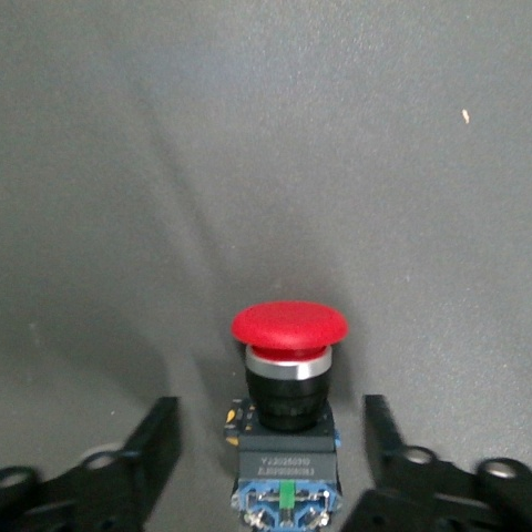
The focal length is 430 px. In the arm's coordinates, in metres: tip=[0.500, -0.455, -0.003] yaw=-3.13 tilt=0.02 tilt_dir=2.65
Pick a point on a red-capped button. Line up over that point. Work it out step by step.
Red-capped button: at (283, 329)
Spot straight below the gripper: (273, 433)
Gap right in the image ≈ 0.005 m
Gap up in the image ≈ 0.046 m
Image right, in the arm's axes = (cos(yaw), sin(yaw)) = (cos(-3.13), sin(-3.13)) = (-1.000, -0.012)
Image up, in the arm's axes = (-sin(yaw), cos(yaw)) = (0.012, -1.000)
Move = gap right × image right + gap up × image up = 0.005 × (-1.000, -0.012) + 0.046 × (0.012, -1.000) = (-0.004, -0.046) m
Target = tip + move = (0.500, -0.455) + (-0.004, -0.046) = (0.496, -0.501) m
Distance to move = √((-0.004)² + (-0.046)²) = 0.046 m
Lined up already (within 0.02 m)? 0.046 ≥ 0.02, so no
